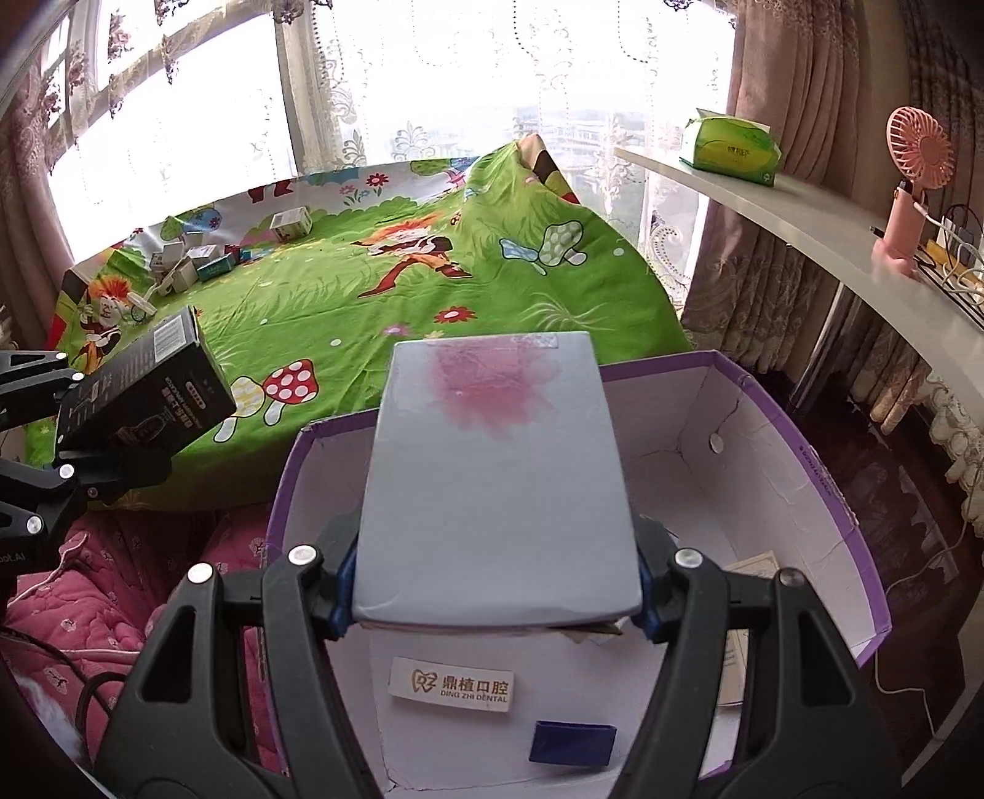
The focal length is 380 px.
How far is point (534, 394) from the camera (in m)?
0.11
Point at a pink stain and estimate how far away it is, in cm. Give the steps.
Position in the image: (486, 384)
Edges: (435, 391), (543, 385)
Size in the image = sqrt((543 - 435)^2 + (391 - 385)^2) = 108 px
True size ≈ 3.1 cm
Depth = focal length * true size / size in the image = 380 * 3.1 / 108 = 10.9 cm
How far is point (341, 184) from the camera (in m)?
0.64
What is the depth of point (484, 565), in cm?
7.5
